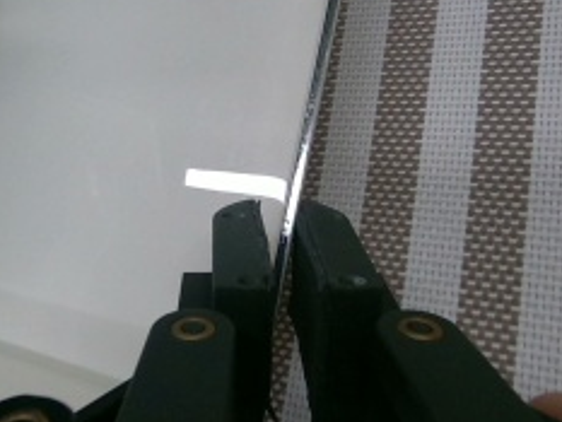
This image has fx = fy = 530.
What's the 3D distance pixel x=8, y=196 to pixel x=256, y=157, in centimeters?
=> ~8.9 cm.
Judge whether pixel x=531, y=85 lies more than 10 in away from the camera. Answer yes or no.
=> No.
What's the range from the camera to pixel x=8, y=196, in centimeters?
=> ~16.1 cm.
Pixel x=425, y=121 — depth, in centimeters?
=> ~12.5 cm.
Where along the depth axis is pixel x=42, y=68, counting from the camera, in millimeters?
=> ~166 mm.
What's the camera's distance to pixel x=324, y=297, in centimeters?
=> ~7.3 cm.
